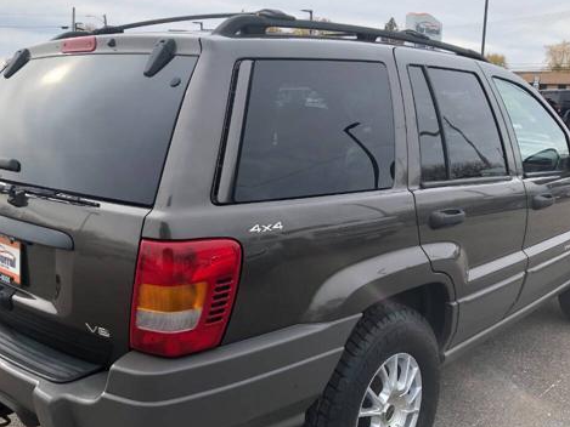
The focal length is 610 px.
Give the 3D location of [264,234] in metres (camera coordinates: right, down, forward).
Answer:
(-0.07, 0.07, 1.92)

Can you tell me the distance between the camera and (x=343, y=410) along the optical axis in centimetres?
223

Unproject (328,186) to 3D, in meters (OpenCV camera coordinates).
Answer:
(0.16, -0.10, 2.21)

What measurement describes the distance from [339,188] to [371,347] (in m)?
0.61

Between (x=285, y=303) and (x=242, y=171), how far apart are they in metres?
0.45

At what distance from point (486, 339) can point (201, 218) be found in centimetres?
209

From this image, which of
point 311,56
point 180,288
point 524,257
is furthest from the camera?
point 524,257

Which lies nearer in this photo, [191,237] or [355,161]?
[191,237]

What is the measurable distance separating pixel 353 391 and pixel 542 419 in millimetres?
1560

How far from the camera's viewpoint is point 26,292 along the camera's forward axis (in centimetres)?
215

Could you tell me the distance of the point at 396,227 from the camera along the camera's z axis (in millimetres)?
2404

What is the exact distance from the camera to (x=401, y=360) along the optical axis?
256 cm

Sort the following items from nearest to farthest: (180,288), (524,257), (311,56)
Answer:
(180,288) → (311,56) → (524,257)

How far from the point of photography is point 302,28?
8.00 feet

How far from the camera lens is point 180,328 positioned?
1.79m

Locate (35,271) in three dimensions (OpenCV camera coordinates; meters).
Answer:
(-0.86, 0.20, 2.09)

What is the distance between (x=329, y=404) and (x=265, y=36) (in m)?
1.37

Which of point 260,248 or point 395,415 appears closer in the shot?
point 260,248

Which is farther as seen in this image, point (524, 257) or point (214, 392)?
point (524, 257)

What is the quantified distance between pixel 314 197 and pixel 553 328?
127 inches

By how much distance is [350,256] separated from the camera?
7.22 feet

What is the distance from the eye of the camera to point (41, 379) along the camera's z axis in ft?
6.41

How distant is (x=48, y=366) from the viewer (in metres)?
2.02
